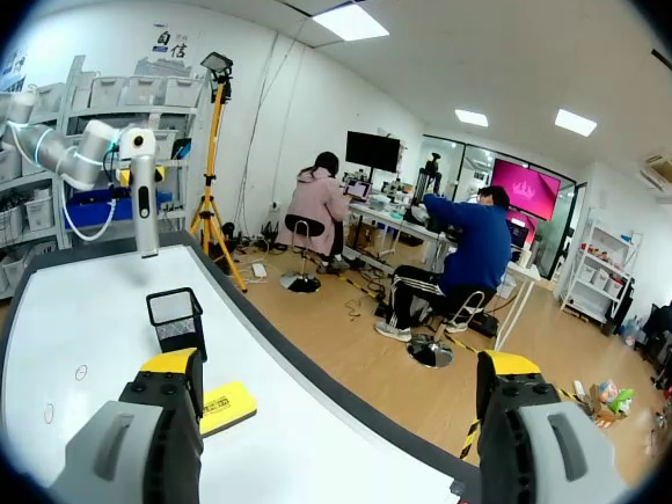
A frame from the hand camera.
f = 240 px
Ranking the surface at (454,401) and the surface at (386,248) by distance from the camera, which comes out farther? the surface at (386,248)
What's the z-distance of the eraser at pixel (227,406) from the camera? 0.8 ft
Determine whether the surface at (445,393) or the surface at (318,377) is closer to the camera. the surface at (318,377)
